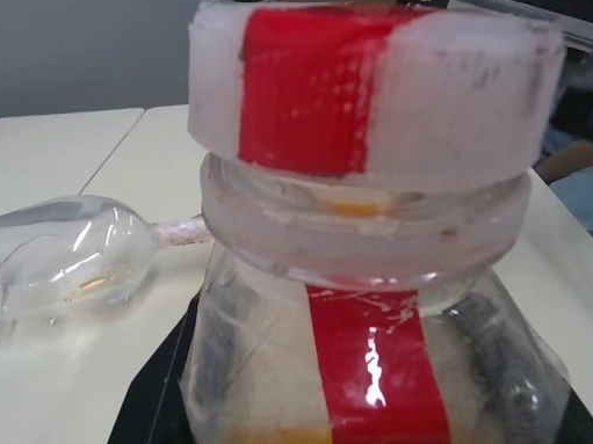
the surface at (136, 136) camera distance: 52.7 centimeters.
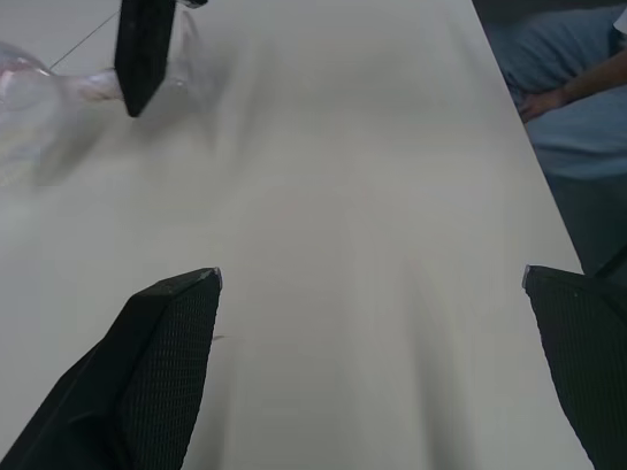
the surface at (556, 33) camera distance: 92.0 centimeters.
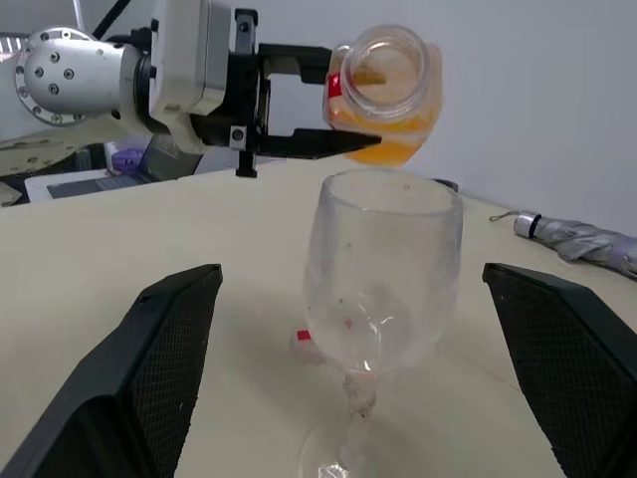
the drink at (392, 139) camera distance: 20.7 centimeters.
